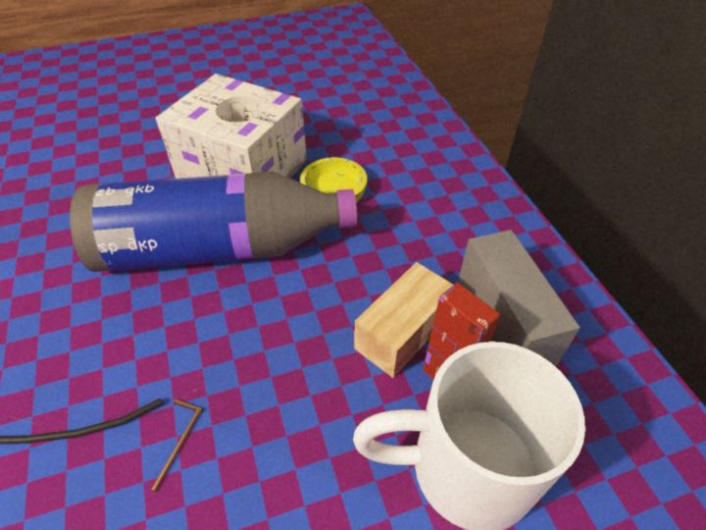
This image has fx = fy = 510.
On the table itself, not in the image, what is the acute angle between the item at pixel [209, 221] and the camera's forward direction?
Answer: 83°
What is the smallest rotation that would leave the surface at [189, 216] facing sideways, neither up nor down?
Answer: 49°
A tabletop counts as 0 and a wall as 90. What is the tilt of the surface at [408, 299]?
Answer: 0°
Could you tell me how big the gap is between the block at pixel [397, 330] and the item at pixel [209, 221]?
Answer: 60 mm
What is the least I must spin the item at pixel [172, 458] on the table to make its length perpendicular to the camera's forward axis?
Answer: 71°
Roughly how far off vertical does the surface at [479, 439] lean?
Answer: 90°
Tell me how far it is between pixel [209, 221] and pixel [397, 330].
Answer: 153 mm
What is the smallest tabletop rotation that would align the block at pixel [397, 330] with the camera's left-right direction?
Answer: 49°
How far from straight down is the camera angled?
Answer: 41°
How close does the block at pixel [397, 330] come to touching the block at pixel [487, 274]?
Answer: 20 mm
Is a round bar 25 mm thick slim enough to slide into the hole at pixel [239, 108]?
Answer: yes
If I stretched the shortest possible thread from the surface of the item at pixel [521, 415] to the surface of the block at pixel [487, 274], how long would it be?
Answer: 32 mm
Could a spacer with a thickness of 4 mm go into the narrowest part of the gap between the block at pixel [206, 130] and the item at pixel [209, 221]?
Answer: yes
